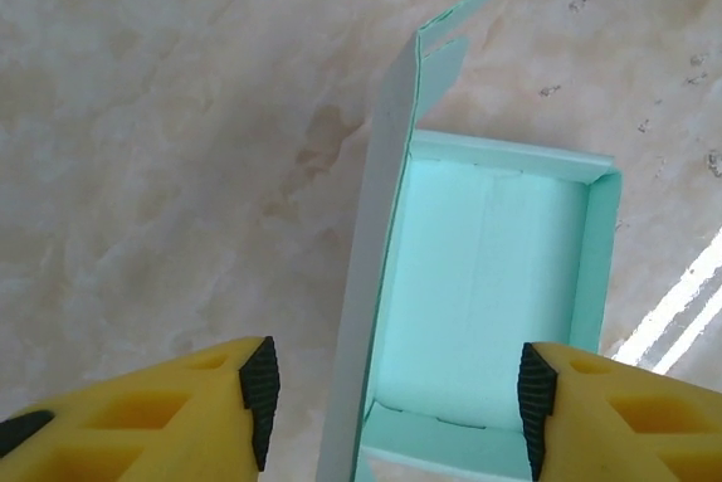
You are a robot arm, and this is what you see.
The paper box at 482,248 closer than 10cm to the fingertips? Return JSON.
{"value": false}
